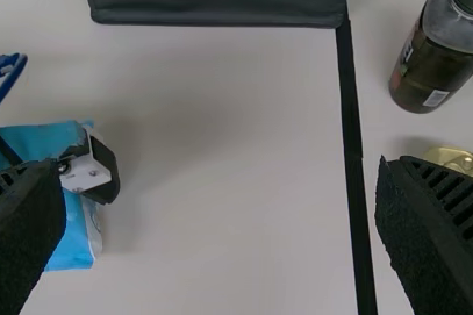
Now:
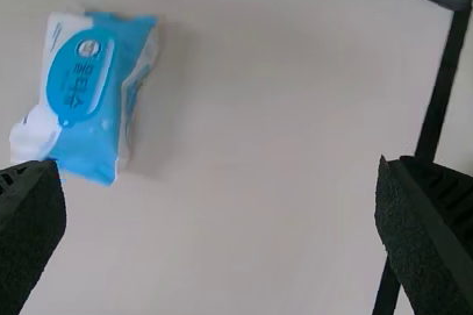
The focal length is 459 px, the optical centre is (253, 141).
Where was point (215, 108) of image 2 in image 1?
[164, 175]
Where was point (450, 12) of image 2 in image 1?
[332, 30]
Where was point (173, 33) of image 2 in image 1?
[111, 128]
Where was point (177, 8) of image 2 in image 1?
[108, 108]
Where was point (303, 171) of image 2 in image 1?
[255, 200]
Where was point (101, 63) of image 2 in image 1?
hidden
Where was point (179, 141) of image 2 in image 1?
[142, 213]
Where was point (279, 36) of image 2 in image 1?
[199, 99]
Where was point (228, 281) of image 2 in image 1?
out of view
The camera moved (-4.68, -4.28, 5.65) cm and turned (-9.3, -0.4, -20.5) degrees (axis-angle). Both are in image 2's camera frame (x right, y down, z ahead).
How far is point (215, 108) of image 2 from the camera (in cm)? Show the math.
Same point in image 1: (164, 175)
Lens distortion: small
With the camera's turn undone = (164, 175) rotated by (9.3, 0.4, 20.5) degrees = (174, 69)
Parallax in x = 174 - 215 = -41 px
Pixels from centre = 174 - 253 = -79 px
Depth = (focal length · move right - pixels from centre · move ahead) / parallax = (459 · (-4.68) - (-79) · 5.65) / (-41) = (-2148.12 - (-446.35)) / (-41) = -1701.77 / (-41) = 41.5 cm
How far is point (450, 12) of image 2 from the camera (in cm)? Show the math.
Same point in image 1: (332, 30)
Lens distortion: small
With the camera's turn undone = (332, 30) rotated by (9.3, 0.4, 20.5) degrees = (388, -13)
Parallax in x = 388 - 450 = -62 px
Pixels from centre = 388 - 253 = 135 px
Depth = (focal length · move right - pixels from centre · move ahead) / parallax = (459 · (-4.68) - 135 · 5.65) / (-62) = (-2148.12 - 762.75) / (-62) = -2910.87 / (-62) = 46.9 cm
